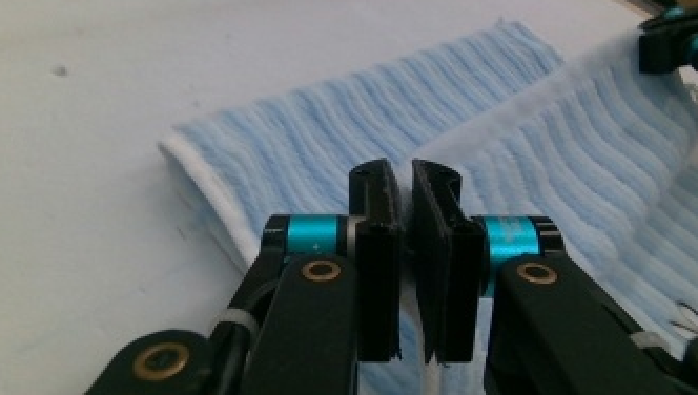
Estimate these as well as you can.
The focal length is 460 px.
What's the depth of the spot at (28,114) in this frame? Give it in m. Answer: Roughly 0.178 m
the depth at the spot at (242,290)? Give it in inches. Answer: Roughly 3.0 in
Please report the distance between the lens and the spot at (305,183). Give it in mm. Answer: Roughly 188 mm
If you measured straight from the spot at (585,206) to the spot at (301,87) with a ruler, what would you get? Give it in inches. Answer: Roughly 5.8 in
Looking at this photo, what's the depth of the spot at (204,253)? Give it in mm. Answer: Roughly 156 mm
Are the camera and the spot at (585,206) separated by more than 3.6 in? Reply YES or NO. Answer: YES
